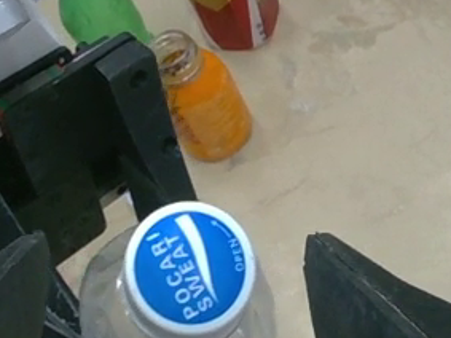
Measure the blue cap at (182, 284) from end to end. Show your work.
True size ≈ 3.0 cm
Edge pixels: (158, 337), (217, 208)
Apparent size = √((217 - 158)² + (337 - 208)²) = 142 px
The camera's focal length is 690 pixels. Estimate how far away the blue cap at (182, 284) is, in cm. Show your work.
Distance from the camera = focal length × true size / apparent size = 690 × 3.0 / 142 = 14.6 cm
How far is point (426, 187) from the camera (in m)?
0.497
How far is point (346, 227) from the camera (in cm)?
50.1
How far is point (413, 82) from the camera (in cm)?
55.3
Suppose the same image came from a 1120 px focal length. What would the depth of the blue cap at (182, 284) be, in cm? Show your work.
Distance from the camera = focal length × true size / apparent size = 1120 × 3.0 / 142 = 23.7 cm
